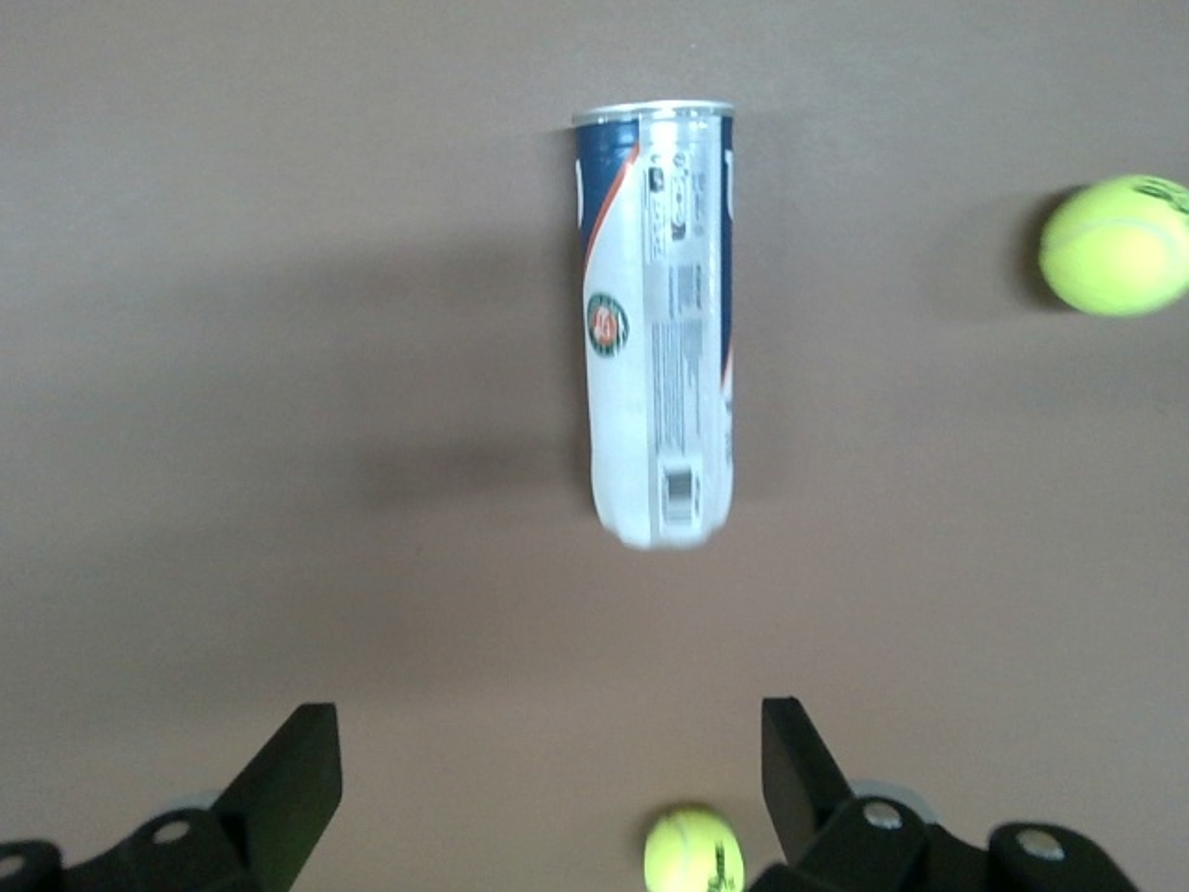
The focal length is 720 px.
So how far away from us is the tennis ball @ [1117, 240] in this picture? A rough figure will do. Write numbers in words.
thirty-three centimetres

I'm about to grab the can @ [654, 168]. How wide is it? A rough figure will do. Write numbers in words.
seven centimetres

Estimate the physical length of the can @ [654, 168] from the picture. A rough figure will do. Write numbers in words.
twenty centimetres

